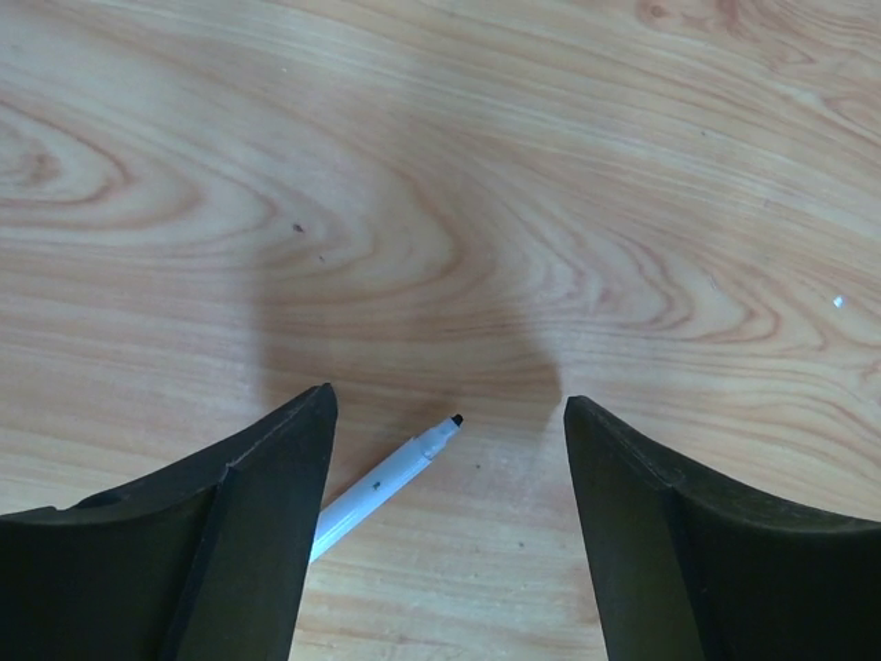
- How far apart are the fingertips and the white pen located at [415, 455] in millimeters?
- 21 mm
